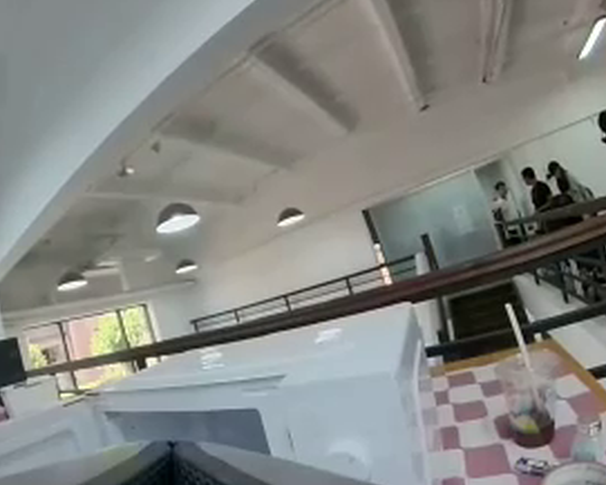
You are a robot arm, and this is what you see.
The camera sees pixel (x=68, y=309) at a depth of 387 cm.
From the lens, pixel (x=3, y=150) is about 218 cm away.
Between pixel (x=23, y=124) and pixel (x=441, y=106), the one closer to the camera is pixel (x=23, y=124).
In this photo, of pixel (x=12, y=106) and pixel (x=173, y=222), the more distant one is pixel (x=173, y=222).
The distance between the lens and pixel (x=19, y=309) is 337 cm.
The real-world distance between pixel (x=68, y=309) and pixel (x=19, y=309) is approximately 71 cm.
Straight-line distance, pixel (x=23, y=124) to pixel (x=173, y=222): 175 cm.
